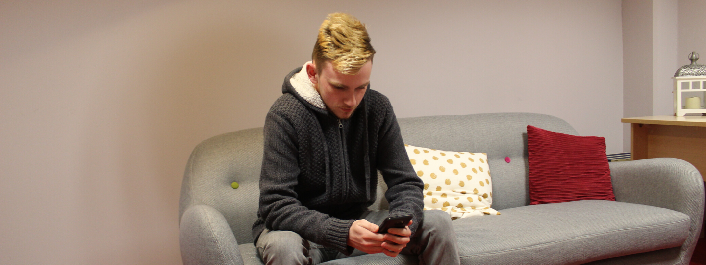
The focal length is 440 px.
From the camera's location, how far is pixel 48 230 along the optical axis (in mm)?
1835

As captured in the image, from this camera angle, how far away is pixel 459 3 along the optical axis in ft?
7.98

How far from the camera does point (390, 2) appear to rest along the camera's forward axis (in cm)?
229

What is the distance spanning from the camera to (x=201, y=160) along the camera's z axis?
167 centimetres

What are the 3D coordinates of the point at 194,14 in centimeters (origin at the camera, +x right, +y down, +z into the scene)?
(-71, -52, 198)

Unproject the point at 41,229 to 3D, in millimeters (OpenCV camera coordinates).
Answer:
(-1282, 399, 1826)

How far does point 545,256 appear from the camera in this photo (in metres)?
1.40

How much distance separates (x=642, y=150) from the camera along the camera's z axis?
2.25 m

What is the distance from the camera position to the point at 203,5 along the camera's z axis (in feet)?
6.54

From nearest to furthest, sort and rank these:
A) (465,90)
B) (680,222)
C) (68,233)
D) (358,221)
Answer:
(358,221)
(680,222)
(68,233)
(465,90)

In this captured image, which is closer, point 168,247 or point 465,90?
point 168,247

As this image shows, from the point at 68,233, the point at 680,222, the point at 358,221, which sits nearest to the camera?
the point at 358,221

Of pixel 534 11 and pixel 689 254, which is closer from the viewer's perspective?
pixel 689 254

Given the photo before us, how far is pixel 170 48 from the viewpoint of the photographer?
1.95 metres

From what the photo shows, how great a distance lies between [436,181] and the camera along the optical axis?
1.79 meters

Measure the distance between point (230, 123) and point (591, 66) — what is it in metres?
2.25

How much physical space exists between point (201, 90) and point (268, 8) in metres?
0.50

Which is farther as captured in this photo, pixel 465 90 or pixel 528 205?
pixel 465 90

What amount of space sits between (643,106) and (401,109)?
1629 mm

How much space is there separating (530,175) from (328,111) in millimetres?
1085

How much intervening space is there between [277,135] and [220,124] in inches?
33.8

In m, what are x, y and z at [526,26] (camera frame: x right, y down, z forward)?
(1.02, -0.62, 2.61)

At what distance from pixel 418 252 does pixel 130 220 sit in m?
1.34
